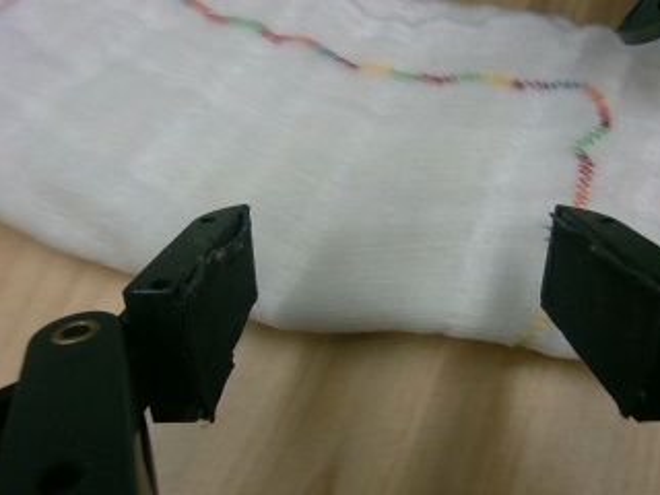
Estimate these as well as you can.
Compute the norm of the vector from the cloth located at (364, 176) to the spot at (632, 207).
approx. 8.0 cm
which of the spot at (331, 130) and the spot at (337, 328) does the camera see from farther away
the spot at (331, 130)
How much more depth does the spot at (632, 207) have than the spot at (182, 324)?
approx. 5.4 cm
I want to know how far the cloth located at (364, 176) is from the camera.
approx. 13.9 cm
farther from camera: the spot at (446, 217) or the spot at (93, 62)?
the spot at (93, 62)
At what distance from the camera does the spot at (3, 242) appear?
approx. 14.6 cm
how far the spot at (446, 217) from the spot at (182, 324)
approx. 8.4 cm
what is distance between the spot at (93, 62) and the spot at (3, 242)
approx. 7.0 cm
